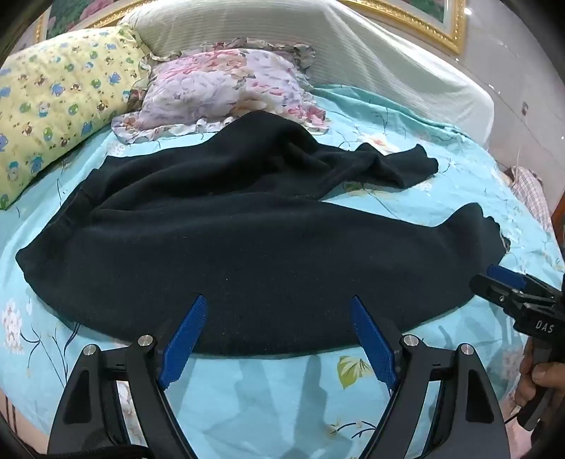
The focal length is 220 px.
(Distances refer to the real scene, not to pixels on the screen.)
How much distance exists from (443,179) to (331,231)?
34.0 cm

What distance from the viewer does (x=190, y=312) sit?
0.09 metres

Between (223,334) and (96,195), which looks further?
(96,195)

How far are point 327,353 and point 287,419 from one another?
5.8cm

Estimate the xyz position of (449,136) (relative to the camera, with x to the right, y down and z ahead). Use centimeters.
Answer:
(55.7, -32.9, 48.2)

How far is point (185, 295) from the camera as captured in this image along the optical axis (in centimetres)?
15.2

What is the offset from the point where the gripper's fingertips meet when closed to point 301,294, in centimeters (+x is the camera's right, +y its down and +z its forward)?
(1.9, 1.0, 3.5)

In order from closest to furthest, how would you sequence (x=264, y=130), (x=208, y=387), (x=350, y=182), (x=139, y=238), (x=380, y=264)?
1. (x=208, y=387)
2. (x=139, y=238)
3. (x=380, y=264)
4. (x=264, y=130)
5. (x=350, y=182)

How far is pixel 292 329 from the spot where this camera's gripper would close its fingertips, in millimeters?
37

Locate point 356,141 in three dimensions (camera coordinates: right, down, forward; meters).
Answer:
(0.169, -0.207, 0.413)

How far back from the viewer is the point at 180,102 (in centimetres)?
34.9

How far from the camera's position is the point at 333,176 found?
264 millimetres

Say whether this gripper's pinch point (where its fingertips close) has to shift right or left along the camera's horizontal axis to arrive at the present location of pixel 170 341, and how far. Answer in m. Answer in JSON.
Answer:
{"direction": "left", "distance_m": 0.041}

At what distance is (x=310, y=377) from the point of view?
0.13 m

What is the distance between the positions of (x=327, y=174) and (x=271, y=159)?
0.249ft

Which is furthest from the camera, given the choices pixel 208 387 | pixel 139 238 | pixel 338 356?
pixel 139 238

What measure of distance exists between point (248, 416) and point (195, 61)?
605 millimetres

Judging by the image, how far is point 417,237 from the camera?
22.9cm

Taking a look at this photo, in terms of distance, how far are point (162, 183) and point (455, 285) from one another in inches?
14.09

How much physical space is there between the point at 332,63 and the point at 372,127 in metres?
0.21

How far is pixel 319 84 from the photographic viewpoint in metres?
0.48

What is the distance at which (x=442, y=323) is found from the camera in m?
0.16

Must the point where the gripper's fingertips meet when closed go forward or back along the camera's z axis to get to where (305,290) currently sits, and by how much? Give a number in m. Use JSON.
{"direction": "forward", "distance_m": 0.038}

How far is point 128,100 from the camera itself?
0.34 meters

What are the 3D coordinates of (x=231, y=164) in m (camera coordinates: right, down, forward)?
(-0.052, -0.084, 0.237)

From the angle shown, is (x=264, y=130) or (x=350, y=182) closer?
(x=264, y=130)

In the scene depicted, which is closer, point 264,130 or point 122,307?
point 122,307
